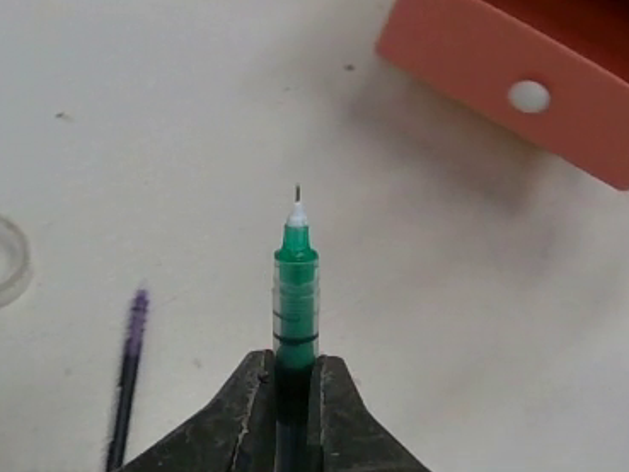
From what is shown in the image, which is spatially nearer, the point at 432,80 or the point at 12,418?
the point at 12,418

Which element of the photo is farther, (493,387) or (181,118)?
(181,118)

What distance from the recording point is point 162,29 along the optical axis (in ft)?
1.560

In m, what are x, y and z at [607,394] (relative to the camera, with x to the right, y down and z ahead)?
(0.196, 0.106, 0.437)

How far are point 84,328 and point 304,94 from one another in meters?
0.224

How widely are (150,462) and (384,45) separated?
0.355 meters

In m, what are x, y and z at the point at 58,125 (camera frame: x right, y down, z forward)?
(-0.158, -0.068, 0.421)

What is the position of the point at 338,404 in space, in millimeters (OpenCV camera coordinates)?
(4, 28, 109)

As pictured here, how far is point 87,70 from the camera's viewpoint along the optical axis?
445 millimetres

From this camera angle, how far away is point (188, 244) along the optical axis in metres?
0.407

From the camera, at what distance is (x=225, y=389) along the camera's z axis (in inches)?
4.61

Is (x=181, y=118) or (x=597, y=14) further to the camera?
(x=597, y=14)

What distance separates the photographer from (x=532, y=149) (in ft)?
1.701

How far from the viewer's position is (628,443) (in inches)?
16.68

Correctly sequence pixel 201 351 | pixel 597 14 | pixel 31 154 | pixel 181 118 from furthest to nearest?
pixel 597 14 → pixel 181 118 → pixel 31 154 → pixel 201 351

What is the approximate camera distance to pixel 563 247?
483mm

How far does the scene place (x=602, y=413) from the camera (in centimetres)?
42.9

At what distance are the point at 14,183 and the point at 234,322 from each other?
0.152m

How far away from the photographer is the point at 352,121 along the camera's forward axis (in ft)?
1.586

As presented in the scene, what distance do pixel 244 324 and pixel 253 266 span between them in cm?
3.8

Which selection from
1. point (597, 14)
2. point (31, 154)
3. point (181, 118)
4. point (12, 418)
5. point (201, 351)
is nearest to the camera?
point (12, 418)

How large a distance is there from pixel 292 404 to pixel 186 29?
0.400m

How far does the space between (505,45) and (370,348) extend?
18.9 centimetres
